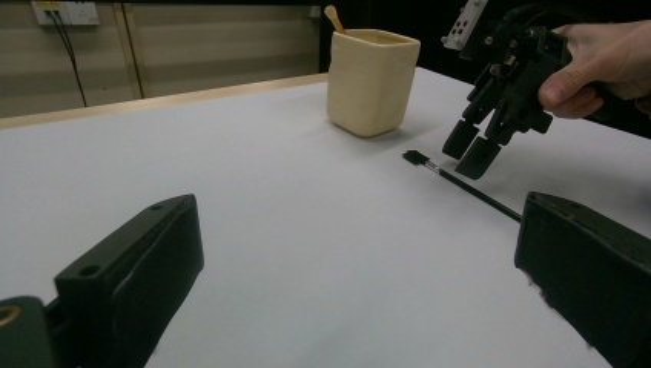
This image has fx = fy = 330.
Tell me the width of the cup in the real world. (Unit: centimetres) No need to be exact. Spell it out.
Ten centimetres.
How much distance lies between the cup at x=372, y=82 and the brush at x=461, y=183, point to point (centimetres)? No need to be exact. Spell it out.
Fourteen centimetres.
